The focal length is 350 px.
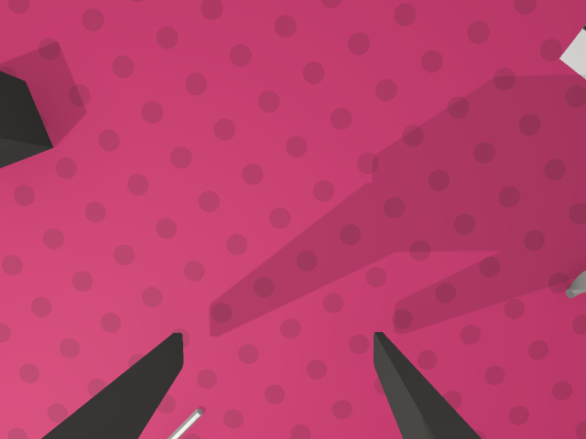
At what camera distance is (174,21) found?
155 mm

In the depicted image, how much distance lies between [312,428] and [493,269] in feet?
0.374

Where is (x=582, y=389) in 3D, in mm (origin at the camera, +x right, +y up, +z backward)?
(138, -81, -168)

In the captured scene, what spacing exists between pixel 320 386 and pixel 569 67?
18.3 centimetres

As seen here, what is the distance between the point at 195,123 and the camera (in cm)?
15.8

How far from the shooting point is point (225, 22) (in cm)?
15.5

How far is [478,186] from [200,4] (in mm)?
148

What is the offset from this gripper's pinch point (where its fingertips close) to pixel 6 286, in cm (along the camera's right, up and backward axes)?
(-12.7, 2.3, -1.6)

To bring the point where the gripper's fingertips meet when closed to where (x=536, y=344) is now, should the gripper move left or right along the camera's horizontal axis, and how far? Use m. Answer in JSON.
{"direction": "right", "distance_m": 0.121}

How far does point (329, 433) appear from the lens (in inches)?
6.69

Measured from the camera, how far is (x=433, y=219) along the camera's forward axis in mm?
161

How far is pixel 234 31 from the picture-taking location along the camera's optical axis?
0.155 metres

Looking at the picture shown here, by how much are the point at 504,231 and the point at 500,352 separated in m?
0.057

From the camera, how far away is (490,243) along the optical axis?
0.162 meters

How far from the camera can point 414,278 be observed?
0.537 ft

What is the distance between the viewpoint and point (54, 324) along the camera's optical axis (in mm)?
166

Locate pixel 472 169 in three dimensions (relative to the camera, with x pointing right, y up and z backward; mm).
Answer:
(81, 23, -159)

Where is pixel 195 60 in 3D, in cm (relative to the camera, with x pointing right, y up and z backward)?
(-4.3, 7.0, -15.6)

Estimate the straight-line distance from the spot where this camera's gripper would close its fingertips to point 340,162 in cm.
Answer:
8.6

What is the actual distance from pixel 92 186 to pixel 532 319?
21.3 centimetres

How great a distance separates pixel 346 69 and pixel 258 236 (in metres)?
0.085
